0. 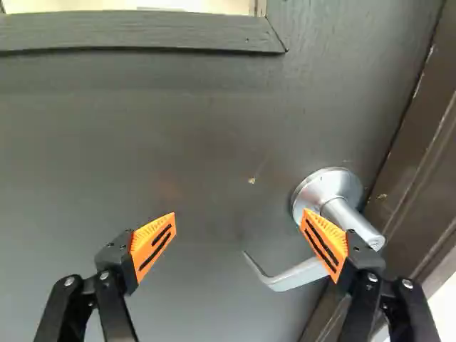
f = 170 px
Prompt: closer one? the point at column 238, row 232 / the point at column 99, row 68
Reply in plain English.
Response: The point at column 99, row 68 is nearer.

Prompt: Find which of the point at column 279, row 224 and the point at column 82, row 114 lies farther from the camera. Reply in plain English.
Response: The point at column 279, row 224, by depth.

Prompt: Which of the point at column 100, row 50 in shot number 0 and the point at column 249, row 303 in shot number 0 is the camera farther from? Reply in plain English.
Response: The point at column 249, row 303 in shot number 0 is farther.

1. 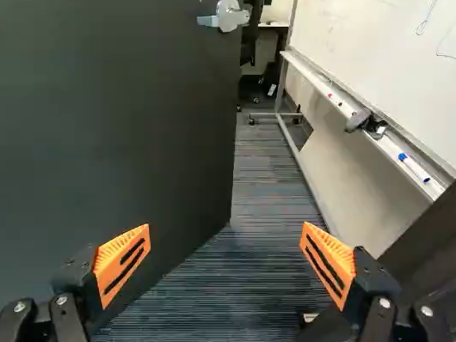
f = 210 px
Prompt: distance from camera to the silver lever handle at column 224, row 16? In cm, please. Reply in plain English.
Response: The silver lever handle at column 224, row 16 sits about 51.8 cm away.

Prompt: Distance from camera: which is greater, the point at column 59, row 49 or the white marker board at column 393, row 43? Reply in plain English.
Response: The white marker board at column 393, row 43 is farther.

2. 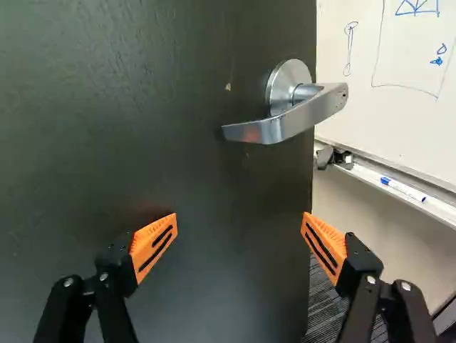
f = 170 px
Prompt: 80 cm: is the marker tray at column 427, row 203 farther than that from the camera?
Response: no

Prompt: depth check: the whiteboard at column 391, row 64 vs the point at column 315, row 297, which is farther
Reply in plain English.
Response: It's the point at column 315, row 297.

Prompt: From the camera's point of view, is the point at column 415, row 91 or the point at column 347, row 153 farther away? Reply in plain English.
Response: My answer is the point at column 347, row 153.

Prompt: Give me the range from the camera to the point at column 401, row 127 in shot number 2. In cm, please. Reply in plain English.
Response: I'd estimate 45.7 cm.

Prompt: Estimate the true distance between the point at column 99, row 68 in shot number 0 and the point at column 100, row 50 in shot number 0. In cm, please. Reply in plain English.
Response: Straight line: 1.2 cm.

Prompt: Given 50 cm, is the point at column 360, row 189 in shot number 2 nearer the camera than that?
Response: no

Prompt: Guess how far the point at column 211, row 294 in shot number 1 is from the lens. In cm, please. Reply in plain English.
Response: It's roughly 90.0 cm from the lens.

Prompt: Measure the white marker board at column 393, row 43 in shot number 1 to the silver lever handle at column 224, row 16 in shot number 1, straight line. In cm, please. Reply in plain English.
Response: About 59.9 cm.

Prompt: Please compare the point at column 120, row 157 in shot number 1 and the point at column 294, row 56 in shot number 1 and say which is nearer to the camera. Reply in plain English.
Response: I'd say the point at column 120, row 157 in shot number 1.

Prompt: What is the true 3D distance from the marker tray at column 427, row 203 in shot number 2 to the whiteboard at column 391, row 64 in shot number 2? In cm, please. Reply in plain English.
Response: Around 37.0 cm, point to point.

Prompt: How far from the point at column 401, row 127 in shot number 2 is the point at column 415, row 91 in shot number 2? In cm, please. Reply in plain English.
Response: I get 9.2 cm.

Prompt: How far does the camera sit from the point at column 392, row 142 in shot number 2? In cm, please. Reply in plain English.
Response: 49.2 cm or so.

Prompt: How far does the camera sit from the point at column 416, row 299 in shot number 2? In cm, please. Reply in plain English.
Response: I'd say 8.9 cm.

